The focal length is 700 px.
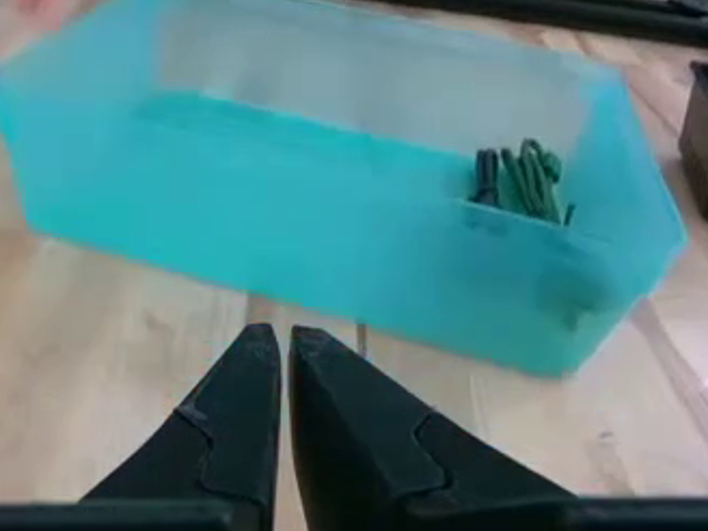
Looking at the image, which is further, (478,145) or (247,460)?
(478,145)

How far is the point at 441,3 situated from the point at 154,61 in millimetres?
336

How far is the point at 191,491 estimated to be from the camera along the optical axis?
0.195 ft

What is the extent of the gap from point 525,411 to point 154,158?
15.9 cm

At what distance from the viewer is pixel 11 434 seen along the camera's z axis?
20.2 centimetres

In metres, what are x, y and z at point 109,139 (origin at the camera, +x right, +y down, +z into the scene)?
(-0.089, -0.046, 0.244)

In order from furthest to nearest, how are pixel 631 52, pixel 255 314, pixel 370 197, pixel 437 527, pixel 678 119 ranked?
pixel 631 52
pixel 678 119
pixel 255 314
pixel 370 197
pixel 437 527

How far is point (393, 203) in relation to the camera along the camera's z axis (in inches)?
9.50

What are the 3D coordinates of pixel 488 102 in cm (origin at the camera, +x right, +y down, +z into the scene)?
(7.0, -8.8, 39.4)

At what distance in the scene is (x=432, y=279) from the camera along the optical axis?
25.9 centimetres

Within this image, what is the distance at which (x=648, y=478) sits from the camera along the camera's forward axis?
0.250 m

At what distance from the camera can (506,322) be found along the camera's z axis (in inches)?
10.48

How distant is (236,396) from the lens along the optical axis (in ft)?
0.260

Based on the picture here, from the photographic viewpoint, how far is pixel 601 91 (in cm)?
37.6

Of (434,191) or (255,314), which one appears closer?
(255,314)

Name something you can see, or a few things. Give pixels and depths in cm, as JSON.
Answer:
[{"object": "bin", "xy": [342, 201], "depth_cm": 24.5}, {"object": "green stick", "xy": [525, 182], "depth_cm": 36.8}]

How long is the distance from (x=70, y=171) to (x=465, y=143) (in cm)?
22.8

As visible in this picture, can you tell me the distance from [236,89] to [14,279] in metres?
0.198
